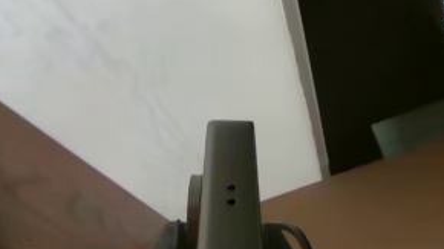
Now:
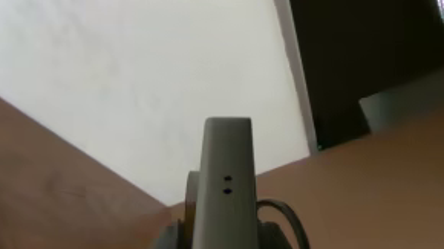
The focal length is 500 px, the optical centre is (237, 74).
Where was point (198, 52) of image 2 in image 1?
[215, 79]
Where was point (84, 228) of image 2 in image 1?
[102, 248]
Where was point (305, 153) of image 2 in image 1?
[317, 177]
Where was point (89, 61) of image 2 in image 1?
[112, 87]
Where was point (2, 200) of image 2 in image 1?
[27, 219]
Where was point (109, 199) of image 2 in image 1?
[125, 220]
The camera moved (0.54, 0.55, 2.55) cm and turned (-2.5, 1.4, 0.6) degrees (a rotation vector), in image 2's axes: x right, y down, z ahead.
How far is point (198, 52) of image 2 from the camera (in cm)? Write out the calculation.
In image 1: (215, 79)
Lens distortion: small
With the camera's turn undone = (215, 79) rotated by (2.5, -1.4, -0.6) degrees = (203, 57)
Parallax in x = 203 − 198 = 5 px, too small to triangulate
Depth by eye ≈ 66.5 cm
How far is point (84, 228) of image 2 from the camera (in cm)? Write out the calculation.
In image 1: (102, 248)
Lens distortion: small
With the camera's turn undone = (102, 248) rotated by (2.5, -1.4, -0.6) degrees = (93, 226)
Parallax in x = 93 − 84 = 9 px, too small to triangulate
Depth by eye ≈ 72.6 cm
